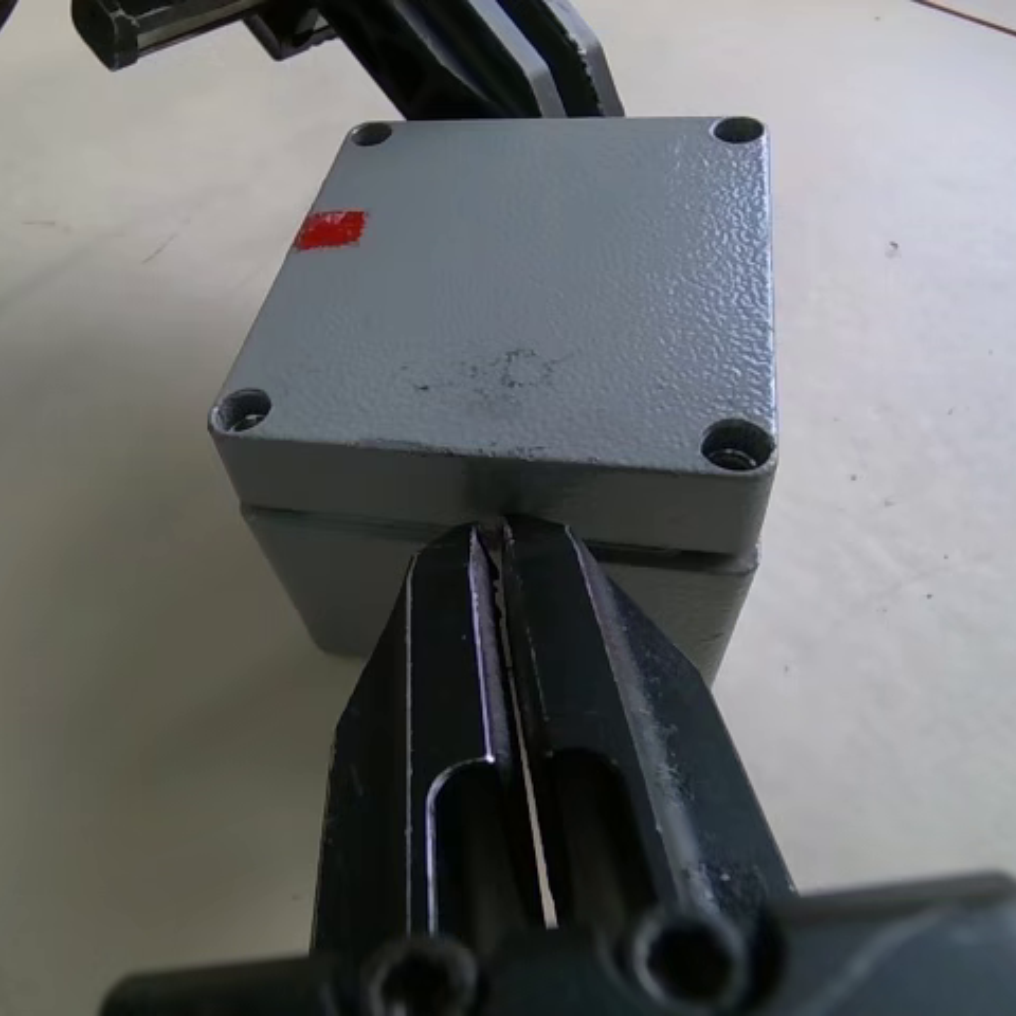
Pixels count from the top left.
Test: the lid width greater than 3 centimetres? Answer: Yes
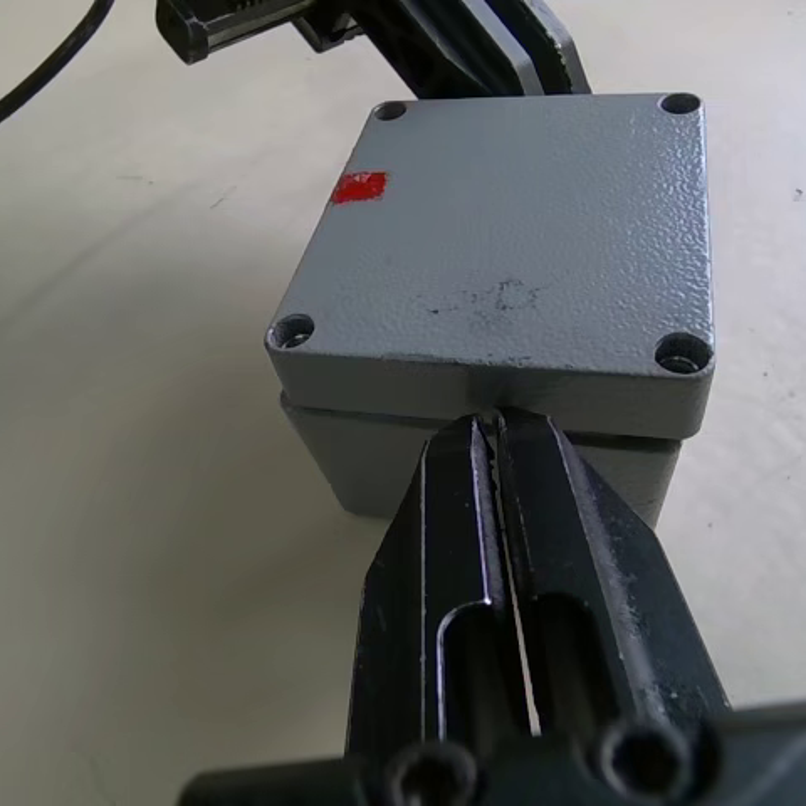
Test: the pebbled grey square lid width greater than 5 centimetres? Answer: Yes
